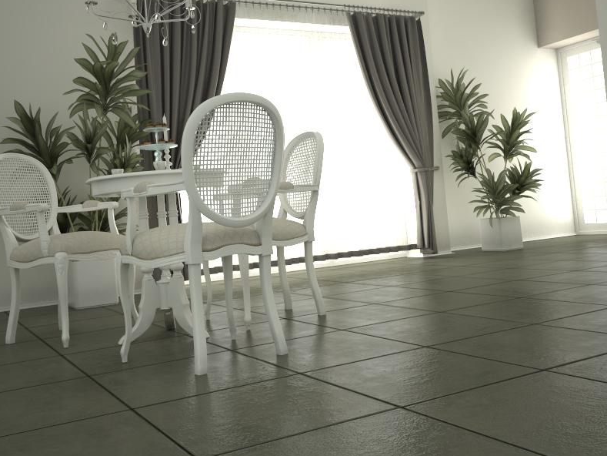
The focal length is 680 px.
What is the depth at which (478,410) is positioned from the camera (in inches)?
74.9

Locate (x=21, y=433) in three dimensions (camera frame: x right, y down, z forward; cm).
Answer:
(-82, 60, 202)

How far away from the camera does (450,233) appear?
8051 mm

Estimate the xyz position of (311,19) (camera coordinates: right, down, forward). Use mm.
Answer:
(79, -2103, 6734)

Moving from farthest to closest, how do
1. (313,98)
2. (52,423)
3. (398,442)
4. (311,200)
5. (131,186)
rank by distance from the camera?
1. (313,98)
2. (311,200)
3. (131,186)
4. (52,423)
5. (398,442)

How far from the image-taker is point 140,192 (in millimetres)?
2698

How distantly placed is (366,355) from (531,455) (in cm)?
119

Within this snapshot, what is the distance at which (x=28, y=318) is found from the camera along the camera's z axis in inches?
187

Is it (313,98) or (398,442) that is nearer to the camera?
(398,442)

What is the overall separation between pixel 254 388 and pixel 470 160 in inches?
227

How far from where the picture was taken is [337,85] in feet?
22.5

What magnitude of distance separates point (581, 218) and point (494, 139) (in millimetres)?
2180

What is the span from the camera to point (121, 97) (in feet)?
16.7

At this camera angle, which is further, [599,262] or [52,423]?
[599,262]

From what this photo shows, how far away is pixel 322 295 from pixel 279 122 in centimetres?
219

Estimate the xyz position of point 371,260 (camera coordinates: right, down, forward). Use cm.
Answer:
(73, 35, 741)

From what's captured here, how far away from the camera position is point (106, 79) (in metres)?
5.01

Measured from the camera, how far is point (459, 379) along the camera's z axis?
2246 mm

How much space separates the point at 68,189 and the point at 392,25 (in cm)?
370

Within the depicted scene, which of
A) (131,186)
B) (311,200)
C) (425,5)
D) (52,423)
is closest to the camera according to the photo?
(52,423)

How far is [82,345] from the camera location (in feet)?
11.4

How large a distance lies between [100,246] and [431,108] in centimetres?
491

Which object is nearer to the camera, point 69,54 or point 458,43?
point 69,54
